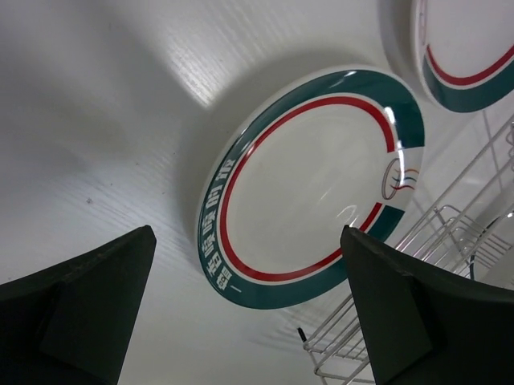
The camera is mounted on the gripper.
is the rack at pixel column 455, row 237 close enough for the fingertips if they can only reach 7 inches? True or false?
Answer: false
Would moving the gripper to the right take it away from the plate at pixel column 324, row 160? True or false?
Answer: false
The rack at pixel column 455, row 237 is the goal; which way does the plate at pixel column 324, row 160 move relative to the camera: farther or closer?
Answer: farther
